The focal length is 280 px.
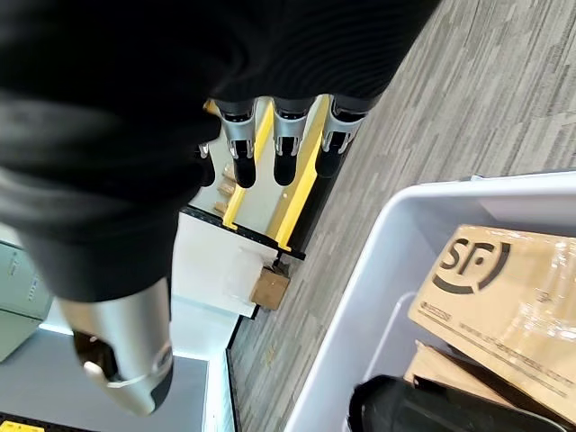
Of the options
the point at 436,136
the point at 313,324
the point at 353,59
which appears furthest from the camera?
the point at 313,324

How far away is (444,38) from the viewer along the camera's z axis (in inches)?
44.93

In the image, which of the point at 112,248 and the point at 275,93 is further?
the point at 275,93

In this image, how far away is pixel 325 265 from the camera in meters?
1.358

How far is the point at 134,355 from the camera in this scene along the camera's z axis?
69mm

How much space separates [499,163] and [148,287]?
96.4 centimetres

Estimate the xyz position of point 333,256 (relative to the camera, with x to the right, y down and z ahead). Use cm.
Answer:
(27.4, 12.4, 132.1)

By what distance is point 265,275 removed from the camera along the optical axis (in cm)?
158.8

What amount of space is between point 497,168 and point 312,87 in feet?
2.994

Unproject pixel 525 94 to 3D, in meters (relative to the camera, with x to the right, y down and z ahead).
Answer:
(0.673, -0.364, 0.759)

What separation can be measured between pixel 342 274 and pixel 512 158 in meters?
0.691

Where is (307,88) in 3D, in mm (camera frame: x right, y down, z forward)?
(9, -40, 82)

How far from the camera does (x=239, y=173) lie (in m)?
0.183

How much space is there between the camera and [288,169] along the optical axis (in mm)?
182

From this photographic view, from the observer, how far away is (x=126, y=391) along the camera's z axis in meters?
0.073

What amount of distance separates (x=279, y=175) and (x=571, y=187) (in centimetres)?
15.1

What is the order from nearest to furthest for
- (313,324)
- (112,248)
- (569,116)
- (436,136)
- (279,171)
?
(112,248)
(279,171)
(569,116)
(436,136)
(313,324)

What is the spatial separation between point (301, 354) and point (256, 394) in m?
0.459

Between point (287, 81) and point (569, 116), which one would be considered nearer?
point (287, 81)

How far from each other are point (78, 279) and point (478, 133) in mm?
1066

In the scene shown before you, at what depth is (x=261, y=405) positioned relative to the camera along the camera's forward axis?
1437 mm

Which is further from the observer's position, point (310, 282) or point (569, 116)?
point (310, 282)

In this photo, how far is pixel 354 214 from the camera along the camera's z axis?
50.44 inches
